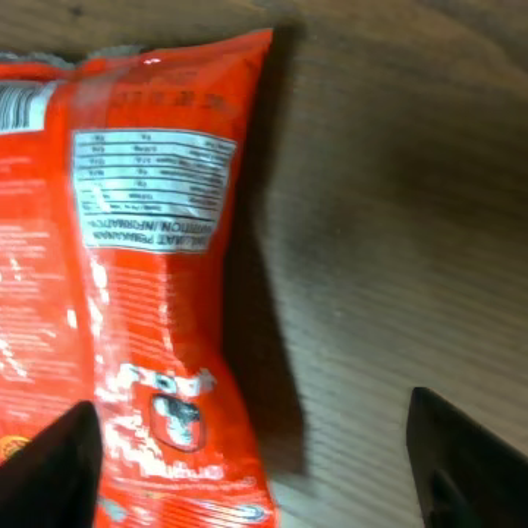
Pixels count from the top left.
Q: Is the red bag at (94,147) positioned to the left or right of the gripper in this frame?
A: Easy: left.
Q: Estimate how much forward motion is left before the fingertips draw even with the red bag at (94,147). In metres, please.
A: 0.051 m more.
